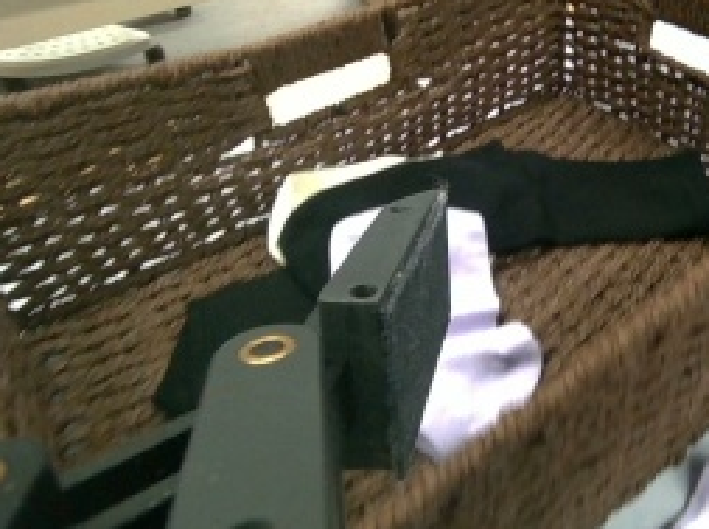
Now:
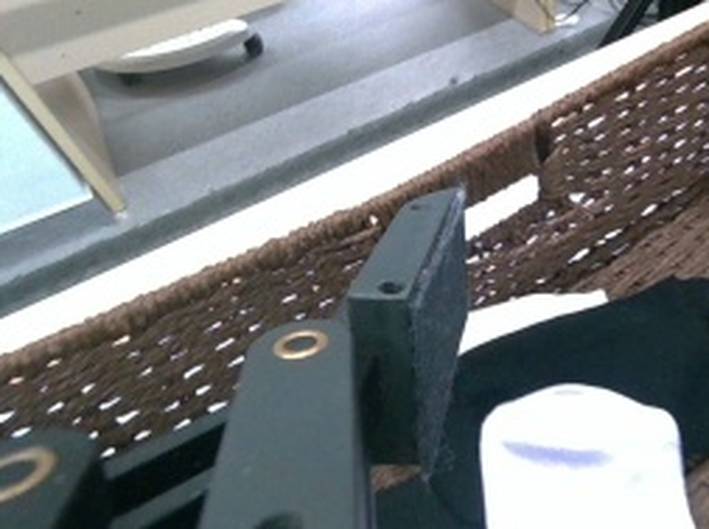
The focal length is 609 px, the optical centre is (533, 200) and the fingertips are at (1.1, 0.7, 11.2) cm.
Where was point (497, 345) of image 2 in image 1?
[351, 184]
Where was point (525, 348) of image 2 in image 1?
[373, 185]
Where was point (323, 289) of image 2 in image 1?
[203, 118]
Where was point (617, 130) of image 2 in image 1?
[454, 29]
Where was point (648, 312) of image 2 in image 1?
[474, 161]
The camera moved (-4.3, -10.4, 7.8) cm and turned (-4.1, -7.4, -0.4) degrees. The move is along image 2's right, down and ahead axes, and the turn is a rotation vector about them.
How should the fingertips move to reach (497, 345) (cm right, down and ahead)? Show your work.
Same point in image 1: (351, 184)
Lens distortion: small
With the camera's turn undone = (351, 184) rotated by (4.1, 7.4, 0.4) degrees = (434, 140)
Disparity in y = 140 - 345 = -205 px
Pixels from centre = 140 - 200 = -60 px
Depth = (focal length * move down - pixels from centre * move ahead) / disparity = (609 * (-10.4) - (-60) * 7.8) / (-205) = (-6333.6 - (-468)) / (-205) = -5865.6 / (-205) = 28.6 cm
Right of the camera = (x - centre x) * depth / focal length = (497 - 533) * 28.6 / 609 = -1.7 cm
Down from the camera = (y - centre y) * depth / focal length = (345 - 200) * 28.6 / 609 = 6.8 cm
Offset = (right, down, depth) - fingertips = (-1.7, 6.8, 28.6) - (1.1, 0.7, 11.2) = (-2.8, 6.1, 17.4) cm
Would the fingertips close on that exact spot? no
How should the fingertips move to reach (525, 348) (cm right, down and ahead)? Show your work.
Same point in image 1: (373, 185)
Lens distortion: small
With the camera's turn undone = (373, 185) rotated by (4.1, 7.4, 0.4) degrees = (455, 141)
Disparity in y = 141 - 348 = -207 px
Pixels from centre = 141 - 200 = -59 px
Depth = (focal length * move down - pixels from centre * move ahead) / disparity = (609 * (-10.4) - (-59) * 7.8) / (-207) = (-6333.6 - (-460.2)) / (-207) = -5873.4 / (-207) = 28.4 cm
Right of the camera = (x - centre x) * depth / focal length = (525 - 533) * 28.4 / 609 = -0.4 cm
Down from the camera = (y - centre y) * depth / focal length = (348 - 200) * 28.4 / 609 = 6.9 cm
Offset = (right, down, depth) - fingertips = (-0.4, 6.9, 28.4) - (1.1, 0.7, 11.2) = (-1.5, 6.2, 17.2) cm
Would the fingertips close on that exact spot? no
